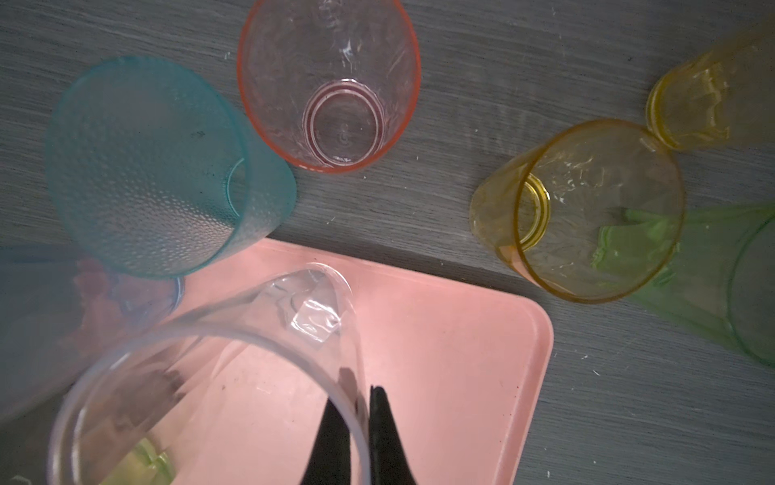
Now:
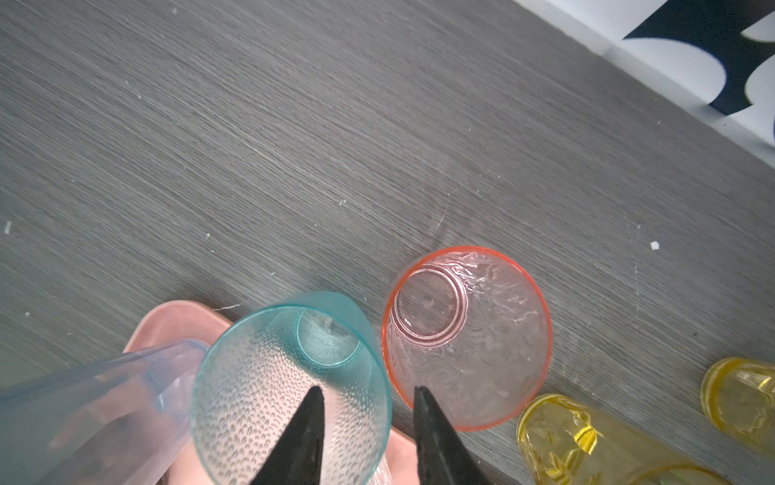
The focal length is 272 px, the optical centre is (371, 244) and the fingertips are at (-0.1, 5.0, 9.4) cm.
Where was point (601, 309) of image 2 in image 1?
[526, 69]
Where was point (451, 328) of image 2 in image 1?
[375, 146]
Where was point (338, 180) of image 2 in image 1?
[213, 33]
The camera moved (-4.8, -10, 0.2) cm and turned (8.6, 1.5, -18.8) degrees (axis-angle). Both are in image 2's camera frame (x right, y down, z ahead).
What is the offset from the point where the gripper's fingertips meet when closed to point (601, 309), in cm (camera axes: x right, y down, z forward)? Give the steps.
In image 1: (526, 69)
Lens distortion: small, but non-square pixels can throw off triangulation
Estimated depth ≈ 22.5 cm
Right of the camera ≈ 19.2 cm
Down from the camera ≈ 5.1 cm
From the fingertips = (right, down, depth) - fingertips = (19.2, 5.1, 22.5) - (-0.1, 5.0, 9.4) = (19.3, 0.1, 13.1) cm
Between the fingers? no
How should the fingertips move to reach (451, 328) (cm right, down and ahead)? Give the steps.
In image 1: (375, 146)
Lens distortion: small, but non-square pixels can throw off triangulation
Estimated depth ≈ 22.2 cm
Right of the camera ≈ 6.6 cm
Down from the camera ≈ 6.5 cm
From the fingertips = (right, down, depth) - fingertips = (6.6, 6.5, 22.2) - (-0.1, 5.0, 9.4) = (6.7, 1.5, 12.8) cm
Between the fingers? no
